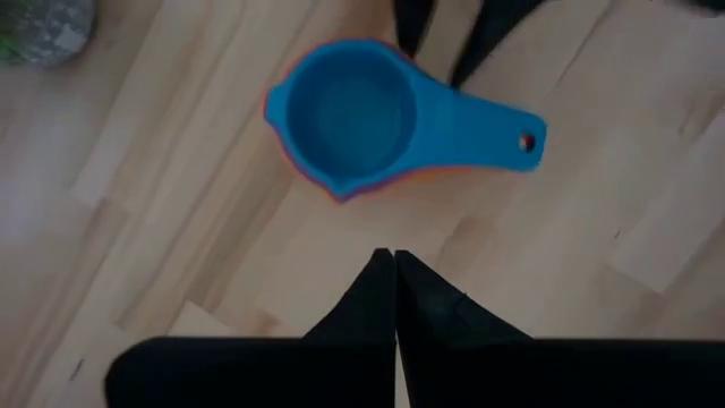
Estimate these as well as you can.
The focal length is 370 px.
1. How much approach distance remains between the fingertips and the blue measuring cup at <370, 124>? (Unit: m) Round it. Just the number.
0.11
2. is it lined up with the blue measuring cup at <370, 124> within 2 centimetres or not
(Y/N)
N
